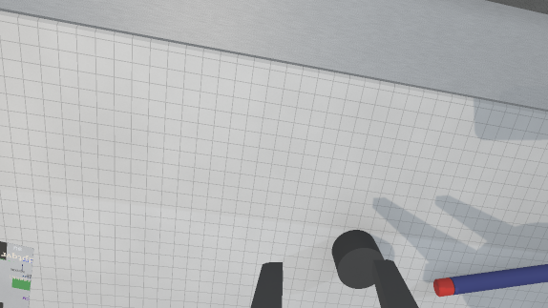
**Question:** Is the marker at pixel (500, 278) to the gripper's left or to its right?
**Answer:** right

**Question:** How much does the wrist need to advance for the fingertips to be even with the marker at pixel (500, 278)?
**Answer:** about 11.5 cm

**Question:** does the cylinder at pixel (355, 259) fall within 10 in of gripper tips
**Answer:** yes

